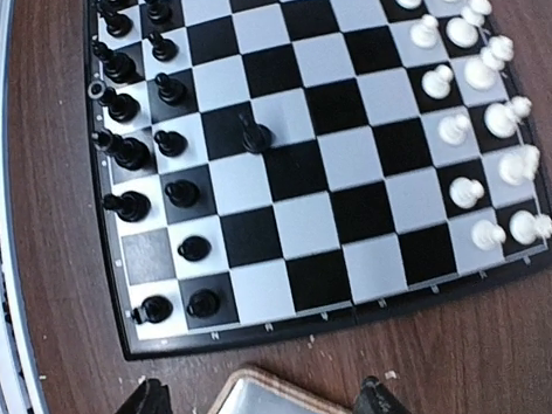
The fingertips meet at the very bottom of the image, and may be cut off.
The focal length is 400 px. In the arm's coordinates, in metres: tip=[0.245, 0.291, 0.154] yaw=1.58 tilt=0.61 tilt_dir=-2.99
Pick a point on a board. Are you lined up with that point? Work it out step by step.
Board: at (335, 229)
Going straight down, the gripper lands at: (283, 324)
Error right in the image: about 0.030 m
Error up in the image: about 0.052 m
Image right, in the arm's axes = (cos(yaw), sin(yaw)) = (cos(1.58), sin(1.58)) = (-0.009, 1.000)
Image up, in the arm's axes = (-sin(yaw), cos(yaw)) = (-1.000, -0.009)
Move = error right * image right + error up * image up = 0.030 * (-0.009, 1.000) + 0.052 * (-1.000, -0.009) = (-0.052, 0.030) m
Goal = tip + move = (0.245, 0.291) + (-0.052, 0.030) = (0.193, 0.321) m
Length of the move = sqrt((-0.052)^2 + 0.030^2) = 0.060 m
Lined up (within 0.02 m)? 0.060 >= 0.02, so no
